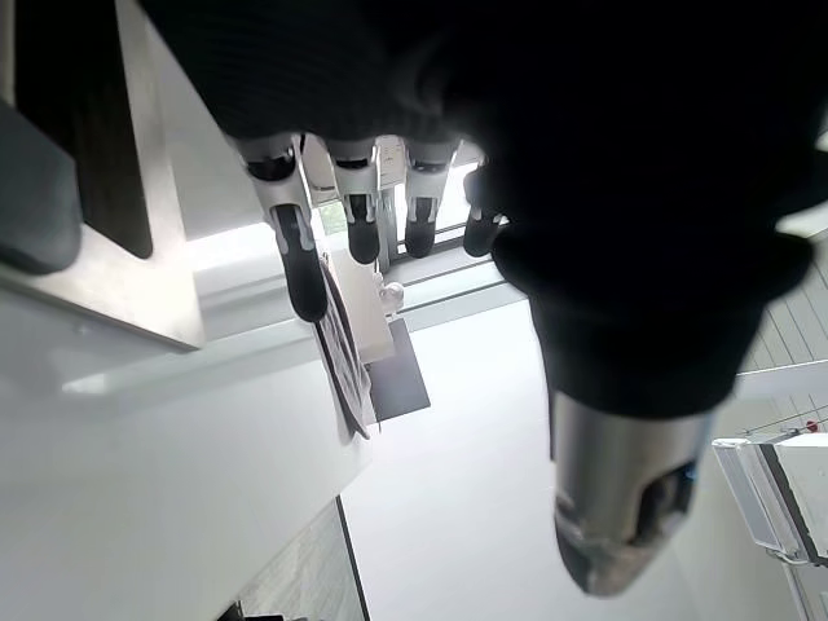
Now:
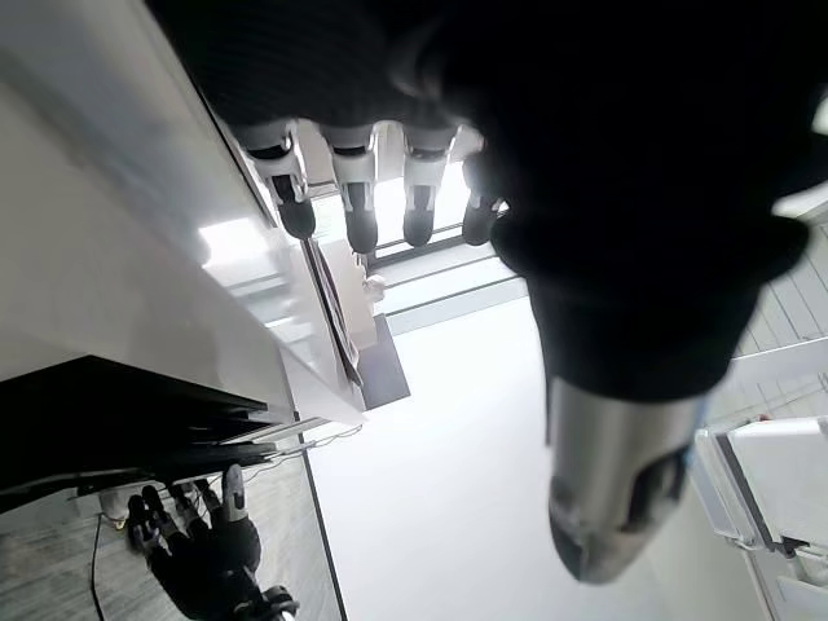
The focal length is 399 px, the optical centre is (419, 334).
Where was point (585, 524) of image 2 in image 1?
on the gripper
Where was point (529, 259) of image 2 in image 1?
on the gripper
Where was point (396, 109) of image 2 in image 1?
on the gripper
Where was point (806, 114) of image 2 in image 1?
on the gripper
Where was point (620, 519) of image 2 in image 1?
on the gripper
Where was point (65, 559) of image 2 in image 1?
hidden
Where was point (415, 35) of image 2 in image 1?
on the gripper
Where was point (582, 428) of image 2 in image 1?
on the gripper
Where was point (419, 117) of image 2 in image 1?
on the gripper
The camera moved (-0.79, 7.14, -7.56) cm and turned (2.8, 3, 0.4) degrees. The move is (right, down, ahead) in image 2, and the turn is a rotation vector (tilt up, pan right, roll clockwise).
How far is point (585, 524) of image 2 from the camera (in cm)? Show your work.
Same point in image 1: it moves with the camera, so can't triangulate
Depth by eye ≈ 8.1 cm
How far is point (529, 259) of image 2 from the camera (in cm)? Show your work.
Same point in image 1: it moves with the camera, so can't triangulate
Depth by eye ≈ 6.2 cm
